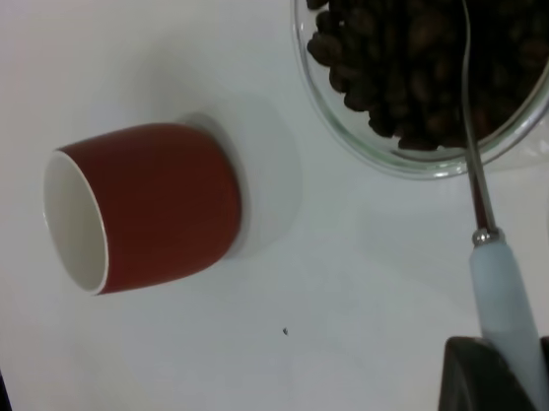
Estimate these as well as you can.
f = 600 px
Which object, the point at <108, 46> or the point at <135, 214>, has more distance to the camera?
the point at <108, 46>
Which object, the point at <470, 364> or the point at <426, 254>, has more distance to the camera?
the point at <426, 254>
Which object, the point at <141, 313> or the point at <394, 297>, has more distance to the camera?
the point at <141, 313>
